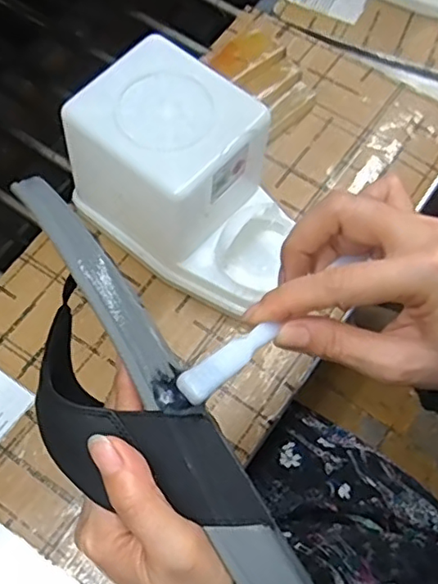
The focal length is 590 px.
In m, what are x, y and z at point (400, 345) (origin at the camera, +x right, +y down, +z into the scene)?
(0.079, 0.026, 0.271)

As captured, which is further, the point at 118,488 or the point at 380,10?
the point at 380,10

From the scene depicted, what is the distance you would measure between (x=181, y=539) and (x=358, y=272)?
131mm

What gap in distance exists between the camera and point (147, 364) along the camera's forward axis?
24.0 cm

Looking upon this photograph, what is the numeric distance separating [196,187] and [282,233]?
10.2 cm

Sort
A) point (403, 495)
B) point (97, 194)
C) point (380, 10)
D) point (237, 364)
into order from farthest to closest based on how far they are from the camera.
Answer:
1. point (380, 10)
2. point (403, 495)
3. point (97, 194)
4. point (237, 364)

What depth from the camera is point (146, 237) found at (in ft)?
1.48

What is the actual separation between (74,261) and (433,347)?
159 mm

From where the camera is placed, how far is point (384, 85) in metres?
0.58

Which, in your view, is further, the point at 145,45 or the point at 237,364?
the point at 145,45

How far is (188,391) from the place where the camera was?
231 mm

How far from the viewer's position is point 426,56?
0.61 meters

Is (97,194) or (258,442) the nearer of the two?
(258,442)

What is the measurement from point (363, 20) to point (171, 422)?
512mm

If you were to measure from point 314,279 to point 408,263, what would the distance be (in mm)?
37

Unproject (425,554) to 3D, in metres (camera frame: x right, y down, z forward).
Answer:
(0.154, 0.199, 0.436)

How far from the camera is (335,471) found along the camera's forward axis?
1.662 feet

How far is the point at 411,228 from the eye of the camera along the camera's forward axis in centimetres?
27.3

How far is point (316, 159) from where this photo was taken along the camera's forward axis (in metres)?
0.53

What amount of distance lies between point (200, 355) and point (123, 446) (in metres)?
0.22

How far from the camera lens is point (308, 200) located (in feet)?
1.68

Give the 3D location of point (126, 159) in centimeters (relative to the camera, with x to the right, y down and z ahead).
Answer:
(-6.0, -8.0, 38.6)

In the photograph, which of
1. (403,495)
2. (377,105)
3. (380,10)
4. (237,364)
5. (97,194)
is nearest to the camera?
(237,364)
